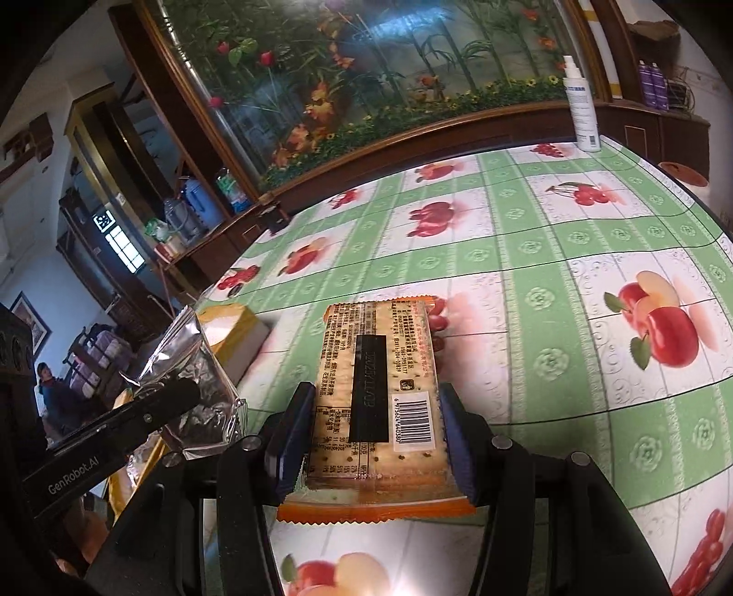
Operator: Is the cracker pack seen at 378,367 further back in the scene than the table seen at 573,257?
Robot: No
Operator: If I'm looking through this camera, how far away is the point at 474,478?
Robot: About 2.6 inches
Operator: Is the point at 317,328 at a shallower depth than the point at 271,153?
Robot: Yes
